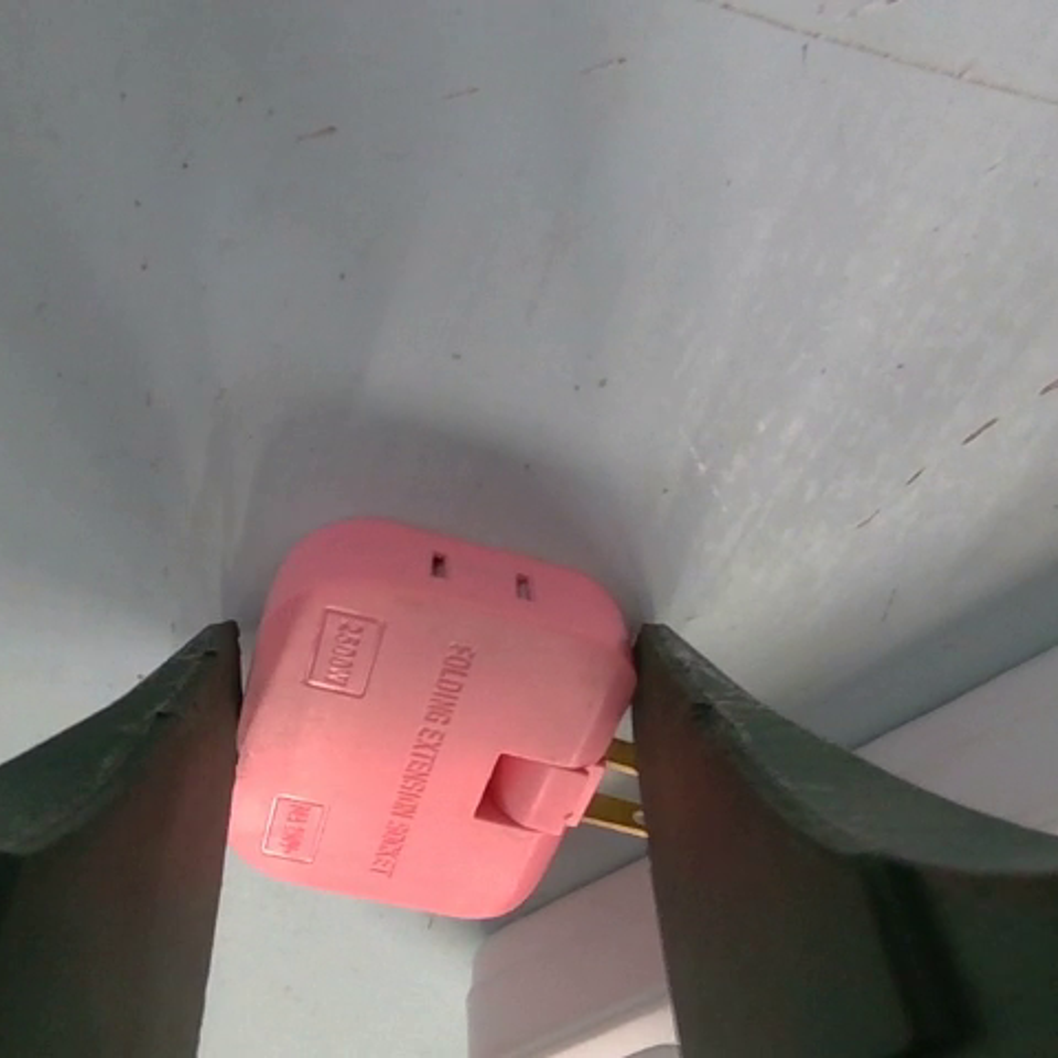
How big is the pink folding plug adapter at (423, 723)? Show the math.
Real size ≈ 5.4 cm
Edge pixels: (251, 678), (601, 770)
Size in pixels = √((601 − 251)² + (770 − 678)²) = 362 px
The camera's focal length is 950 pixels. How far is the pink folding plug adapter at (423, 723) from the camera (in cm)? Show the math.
Depth = focal length × real size ÷ size in pixels = 950 × 5.4 ÷ 362 = 14.2 cm
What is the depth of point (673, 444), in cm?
13.4
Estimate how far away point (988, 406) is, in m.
0.130
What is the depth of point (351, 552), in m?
0.133
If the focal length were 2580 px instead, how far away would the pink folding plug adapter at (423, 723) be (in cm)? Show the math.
Depth = focal length × real size ÷ size in pixels = 2580 × 5.4 ÷ 362 = 38.5 cm
